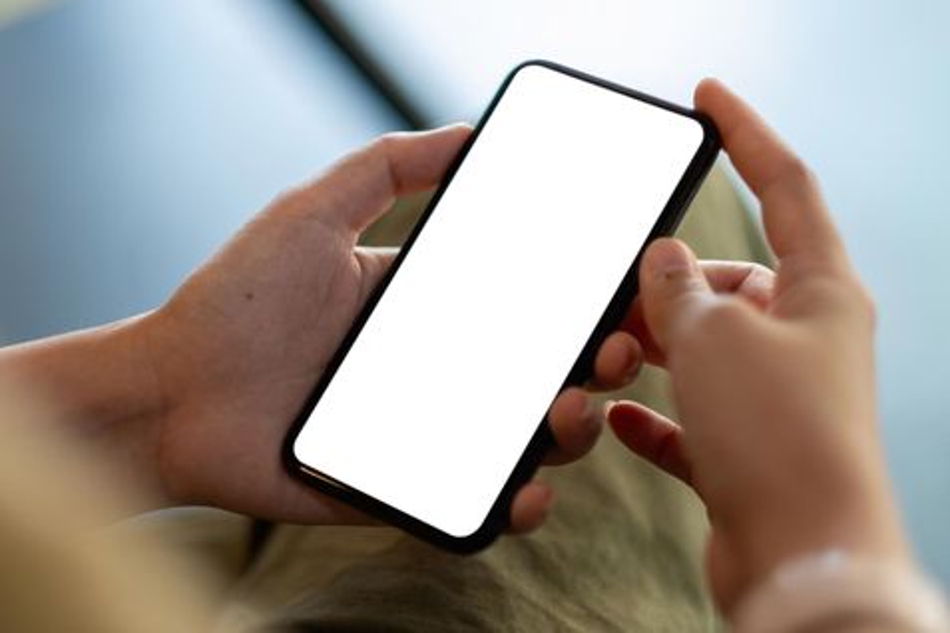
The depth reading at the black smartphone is 22.4 inches.
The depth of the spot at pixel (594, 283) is 21.9 inches.
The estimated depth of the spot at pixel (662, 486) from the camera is 23.6 inches.
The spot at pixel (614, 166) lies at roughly 22.3 inches from the camera.
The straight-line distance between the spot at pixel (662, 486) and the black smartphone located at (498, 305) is 3.2 inches.
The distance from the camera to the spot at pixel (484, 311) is 22.5 inches.
